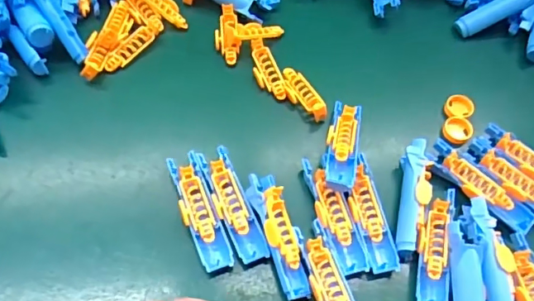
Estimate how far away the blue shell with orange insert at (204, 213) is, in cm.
29.6
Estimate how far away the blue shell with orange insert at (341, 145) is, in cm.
30.8
